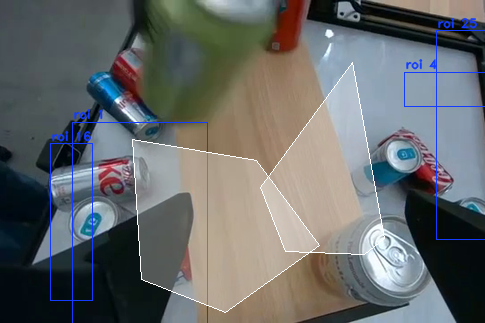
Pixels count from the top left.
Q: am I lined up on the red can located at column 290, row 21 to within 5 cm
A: no
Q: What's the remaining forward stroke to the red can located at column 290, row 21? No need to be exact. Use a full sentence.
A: To be level with the red can located at column 290, row 21, the gripper must still advance 31 cm.
